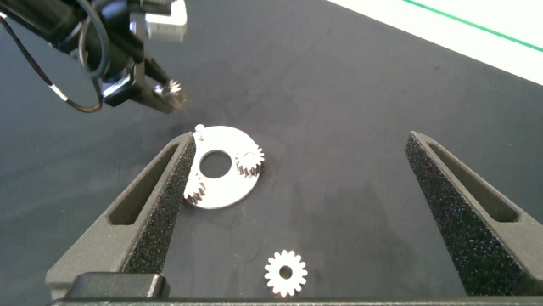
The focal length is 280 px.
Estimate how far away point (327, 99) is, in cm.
49.8
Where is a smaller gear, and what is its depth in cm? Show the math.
Pixel: (195, 188)
Opposite edges: (190, 203), (199, 176)
Apparent size = √((199 - 190)² + (203 - 176)²) = 28 px
Real size ≈ 4.0 cm
Distance from the camera = focal length × real size / apparent size = 280 × 4.0 / 28 = 40.0 cm
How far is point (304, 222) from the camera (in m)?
0.386
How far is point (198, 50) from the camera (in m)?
0.558
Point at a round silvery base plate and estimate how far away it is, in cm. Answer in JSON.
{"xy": [225, 139], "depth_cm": 43.8}
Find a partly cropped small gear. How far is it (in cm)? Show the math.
Pixel: (285, 274)
Opposite edges: (265, 277), (305, 269)
Apparent size = √((305 - 265)² + (277 - 269)²) = 41 px
Real size ≈ 4.8 cm
Distance from the camera = focal length × real size / apparent size = 280 × 4.8 / 41 = 32.8 cm
